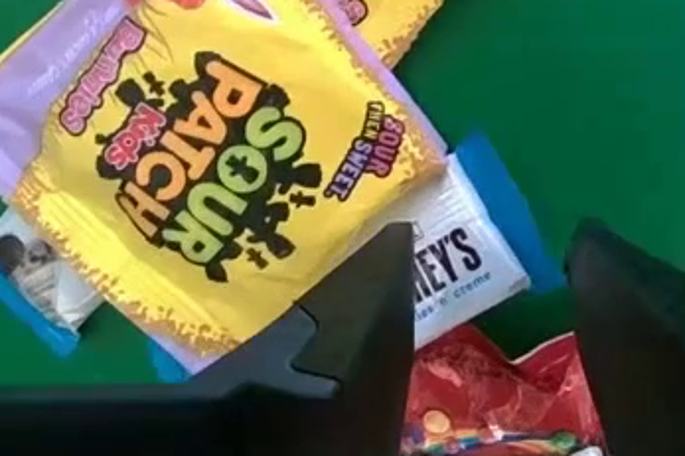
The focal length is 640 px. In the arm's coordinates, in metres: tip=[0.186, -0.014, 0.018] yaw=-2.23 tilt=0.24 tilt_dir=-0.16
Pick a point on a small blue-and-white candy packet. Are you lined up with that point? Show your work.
Small blue-and-white candy packet: pixel (458, 247)
Spot straight below the gripper: (503, 229)
Offset right in the picture: about -0.008 m
Offset up in the picture: about -0.003 m
Picture right, in the arm's axes = (cos(yaw), sin(yaw)) = (cos(-2.23), sin(-2.23)) = (-0.612, -0.790)
Picture up, in the arm's axes = (-sin(yaw), cos(yaw)) = (0.790, -0.612)
Move = offset right * picture right + offset up * picture up = -0.008 * (-0.612, -0.790) + (-0.003) * (0.790, -0.612) = (0.003, 0.008) m
Target = tip + move = (0.186, -0.014) + (0.003, 0.008) = (0.189, -0.006) m
Distance to move = sqrt(0.003^2 + 0.008^2) = 0.009 m
Lined up (within 0.02 m)? 0.009 < 0.02, so yes
